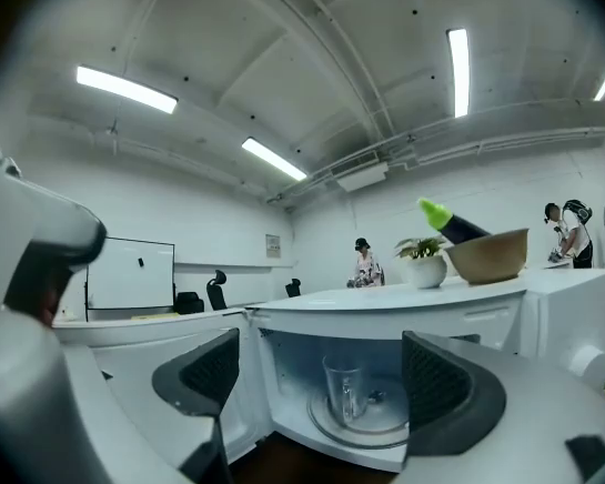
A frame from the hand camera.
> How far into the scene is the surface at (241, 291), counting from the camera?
3.19 m.
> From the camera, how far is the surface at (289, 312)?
0.23 m.
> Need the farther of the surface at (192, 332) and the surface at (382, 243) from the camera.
The surface at (382, 243).
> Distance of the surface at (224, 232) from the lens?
3.17 m.
